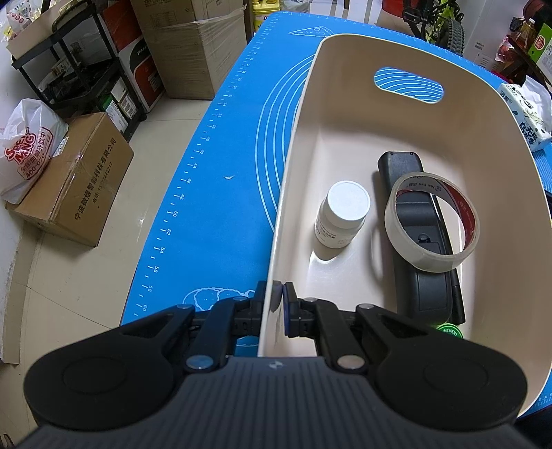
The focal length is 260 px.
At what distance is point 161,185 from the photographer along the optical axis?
32.17 inches

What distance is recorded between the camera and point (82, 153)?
60.0cm

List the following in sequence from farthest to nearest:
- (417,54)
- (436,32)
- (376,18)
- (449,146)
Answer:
(376,18) > (436,32) > (449,146) > (417,54)

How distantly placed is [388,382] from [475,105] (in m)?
0.294

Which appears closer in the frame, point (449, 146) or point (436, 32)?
point (449, 146)

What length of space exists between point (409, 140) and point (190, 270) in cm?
28.8

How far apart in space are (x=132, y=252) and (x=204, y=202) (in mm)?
626

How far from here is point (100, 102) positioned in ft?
2.202

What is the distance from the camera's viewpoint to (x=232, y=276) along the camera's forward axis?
22.7 centimetres

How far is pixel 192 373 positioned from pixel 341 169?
0.827ft

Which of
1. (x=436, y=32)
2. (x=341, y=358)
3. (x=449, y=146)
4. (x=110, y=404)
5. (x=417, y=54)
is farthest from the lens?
(x=436, y=32)

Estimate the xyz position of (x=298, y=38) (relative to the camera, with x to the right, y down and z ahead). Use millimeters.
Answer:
(38, -343, 381)

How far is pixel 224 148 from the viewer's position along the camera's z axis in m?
0.280

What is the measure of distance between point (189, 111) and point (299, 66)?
75.7 cm

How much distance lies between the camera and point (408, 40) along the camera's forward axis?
39.7 centimetres

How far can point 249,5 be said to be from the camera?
0.910 meters

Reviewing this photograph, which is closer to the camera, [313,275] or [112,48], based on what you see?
[313,275]

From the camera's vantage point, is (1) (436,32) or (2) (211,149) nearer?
(2) (211,149)

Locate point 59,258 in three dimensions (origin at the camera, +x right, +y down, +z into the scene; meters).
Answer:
(-0.846, 0.126, 0.722)

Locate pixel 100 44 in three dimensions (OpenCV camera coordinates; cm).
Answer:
(-62.3, -63.5, 56.6)

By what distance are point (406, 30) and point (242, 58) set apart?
1.898 m

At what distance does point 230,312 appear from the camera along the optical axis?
0.090 m

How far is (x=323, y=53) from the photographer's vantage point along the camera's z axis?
183 mm
